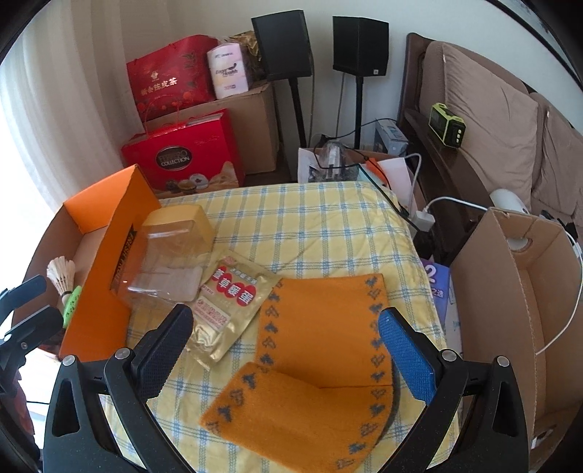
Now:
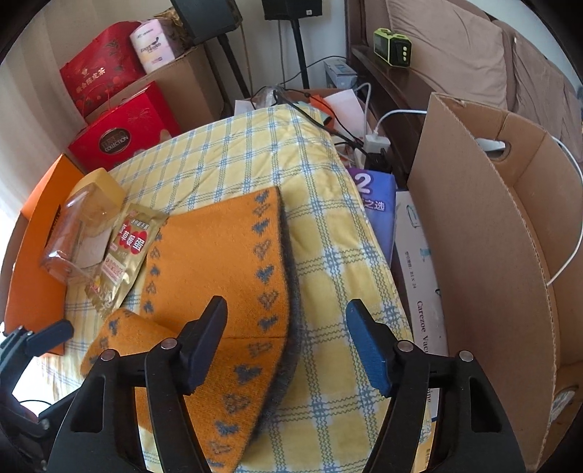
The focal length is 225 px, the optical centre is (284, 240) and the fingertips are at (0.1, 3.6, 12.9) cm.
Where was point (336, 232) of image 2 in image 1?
[418, 314]
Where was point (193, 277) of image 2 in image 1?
[314, 338]
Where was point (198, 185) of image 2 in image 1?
[303, 251]
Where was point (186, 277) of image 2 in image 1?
[307, 338]
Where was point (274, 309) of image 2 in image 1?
[382, 367]
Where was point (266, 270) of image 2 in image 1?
[378, 340]
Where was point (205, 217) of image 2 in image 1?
[324, 289]
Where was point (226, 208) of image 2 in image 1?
[343, 285]
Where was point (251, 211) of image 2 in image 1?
[366, 293]
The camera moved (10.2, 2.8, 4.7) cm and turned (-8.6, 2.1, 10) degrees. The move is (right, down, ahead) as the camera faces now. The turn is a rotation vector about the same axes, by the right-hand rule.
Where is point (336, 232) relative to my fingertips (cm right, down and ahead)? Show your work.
Same point in image 1: (418, 314)
Lens distortion: too large to triangulate
Depth ~ 16.0 cm
Right of the camera = (x - centre x) * depth / focal length = (336 - 284) * 16.0 / 225 = 3.7 cm
Down from the camera = (y - centre y) * depth / focal length = (232 - 240) * 16.0 / 225 = -0.6 cm
Offset = (right, down, depth) - fingertips = (3.7, -0.6, 16.0) - (0.1, 3.6, 12.9) = (3.6, -4.2, 3.1) cm
Is that point where the fingertips would close? no
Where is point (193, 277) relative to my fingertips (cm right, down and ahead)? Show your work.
Same point in image 1: (314, 338)
Lens distortion: too large to triangulate
Depth ~ 15.3 cm
Right of the camera ~ -6.7 cm
Down from the camera ~ 2.6 cm
Offset = (right, down, depth) - fingertips = (-6.7, 2.6, 15.3) - (0.1, 3.6, 12.9) = (-6.8, -1.0, 2.4) cm
Is that point where the fingertips would close? no
